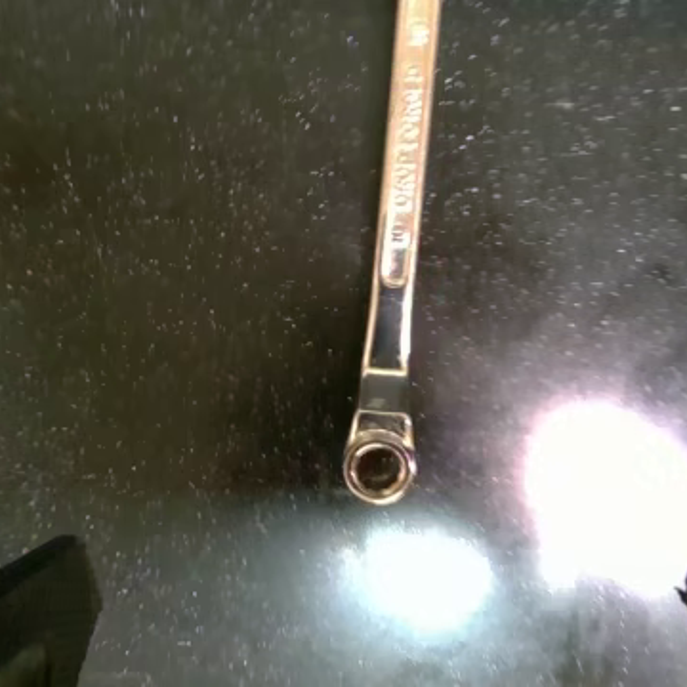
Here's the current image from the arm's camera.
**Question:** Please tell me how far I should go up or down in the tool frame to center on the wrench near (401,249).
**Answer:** 22 millimetres up

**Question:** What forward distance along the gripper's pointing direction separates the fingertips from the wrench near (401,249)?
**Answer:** 96 millimetres

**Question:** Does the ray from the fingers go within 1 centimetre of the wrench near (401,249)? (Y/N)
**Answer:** N

